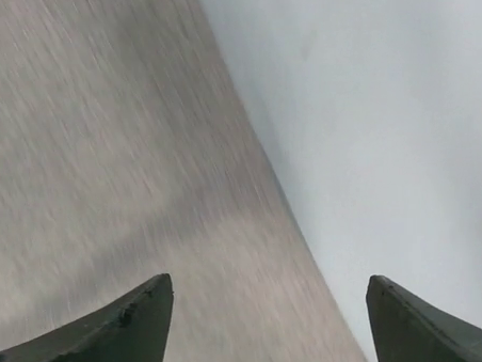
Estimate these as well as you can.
**Measure the sideways offset of the fabric at (98, 164) from the jaws.**
left: 96mm

**How far is the fabric at (98, 164) from where the picture was taken?**
approximately 241mm

